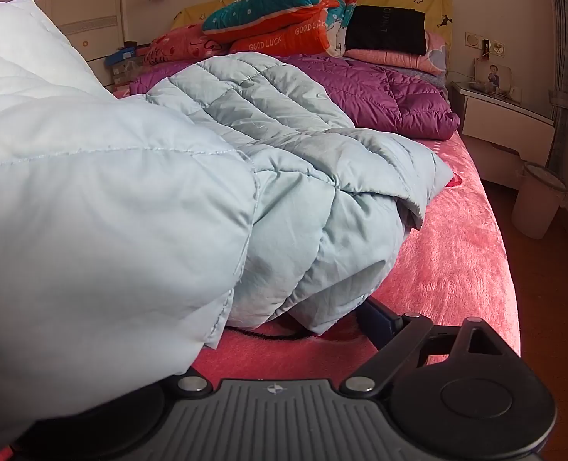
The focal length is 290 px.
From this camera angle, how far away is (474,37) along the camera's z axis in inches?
42.00

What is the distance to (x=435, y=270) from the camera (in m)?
0.18

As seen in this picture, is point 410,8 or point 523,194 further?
point 410,8

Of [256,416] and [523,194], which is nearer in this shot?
[256,416]

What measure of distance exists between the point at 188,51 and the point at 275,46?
0.54m

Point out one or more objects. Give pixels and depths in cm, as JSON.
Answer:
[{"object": "purple quilted jacket", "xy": [390, 91], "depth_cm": 32.1}, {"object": "pink plush bedspread", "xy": [448, 265], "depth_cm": 17.7}, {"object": "white bedside cabinet", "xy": [502, 118], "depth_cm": 92.0}]

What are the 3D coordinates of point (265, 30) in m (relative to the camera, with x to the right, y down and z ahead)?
(-0.080, -0.892, 1.064)

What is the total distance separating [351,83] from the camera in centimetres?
31.0

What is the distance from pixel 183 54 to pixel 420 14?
4.104ft

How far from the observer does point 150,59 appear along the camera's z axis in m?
1.43

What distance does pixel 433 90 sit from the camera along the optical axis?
309mm

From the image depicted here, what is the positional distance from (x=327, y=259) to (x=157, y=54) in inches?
72.32

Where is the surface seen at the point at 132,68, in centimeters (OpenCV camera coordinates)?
(-121.3, -131.1, 182.7)

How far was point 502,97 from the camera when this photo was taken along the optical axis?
104.6 cm

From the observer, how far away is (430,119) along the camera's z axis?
1.003ft

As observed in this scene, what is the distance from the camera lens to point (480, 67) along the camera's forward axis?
3.725ft

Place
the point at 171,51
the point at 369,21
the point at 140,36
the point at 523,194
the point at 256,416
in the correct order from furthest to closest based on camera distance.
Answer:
the point at 140,36
the point at 171,51
the point at 369,21
the point at 523,194
the point at 256,416

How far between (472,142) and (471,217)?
1.15 m
